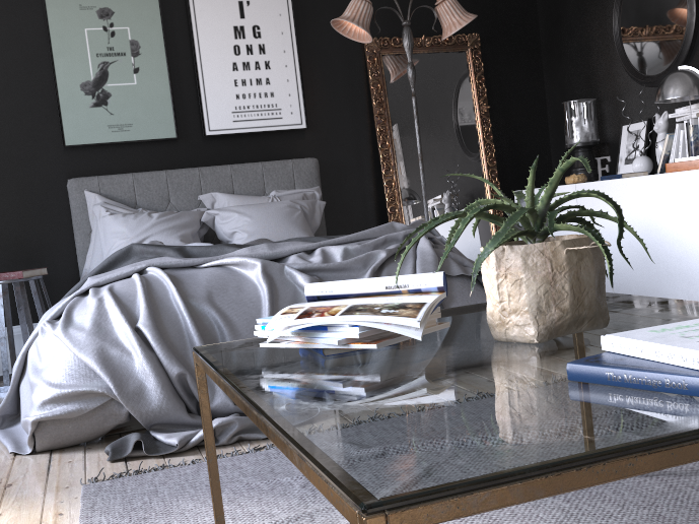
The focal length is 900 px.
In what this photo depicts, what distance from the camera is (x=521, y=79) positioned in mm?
7492

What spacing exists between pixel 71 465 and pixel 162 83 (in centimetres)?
371

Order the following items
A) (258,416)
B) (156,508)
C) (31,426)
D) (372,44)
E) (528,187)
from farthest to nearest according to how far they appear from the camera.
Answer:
1. (372,44)
2. (31,426)
3. (156,508)
4. (528,187)
5. (258,416)

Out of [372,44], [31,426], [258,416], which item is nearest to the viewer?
[258,416]

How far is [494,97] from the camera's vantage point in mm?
7426

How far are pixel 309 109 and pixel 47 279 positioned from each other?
229 centimetres

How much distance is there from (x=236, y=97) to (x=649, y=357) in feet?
19.1

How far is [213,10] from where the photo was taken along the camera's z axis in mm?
6723

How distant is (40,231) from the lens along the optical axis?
21.2ft

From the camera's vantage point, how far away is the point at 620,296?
2.28m

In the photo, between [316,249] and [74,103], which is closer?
[316,249]

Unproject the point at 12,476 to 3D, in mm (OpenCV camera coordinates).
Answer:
(-1274, 816, 3499)

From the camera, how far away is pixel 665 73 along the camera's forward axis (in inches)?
232

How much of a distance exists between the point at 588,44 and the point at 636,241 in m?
2.10

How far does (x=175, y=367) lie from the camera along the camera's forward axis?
3.77 metres

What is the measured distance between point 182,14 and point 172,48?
0.26 m

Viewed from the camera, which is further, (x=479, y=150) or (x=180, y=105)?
(x=479, y=150)

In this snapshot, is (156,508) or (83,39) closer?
(156,508)

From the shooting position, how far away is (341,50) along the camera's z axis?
7.05 metres

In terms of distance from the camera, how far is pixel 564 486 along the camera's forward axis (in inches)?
37.3

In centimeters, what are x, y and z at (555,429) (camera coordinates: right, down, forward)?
(25, 20, 108)

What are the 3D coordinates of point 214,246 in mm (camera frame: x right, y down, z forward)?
(-684, -79, 4652)

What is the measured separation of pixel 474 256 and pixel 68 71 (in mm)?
3304
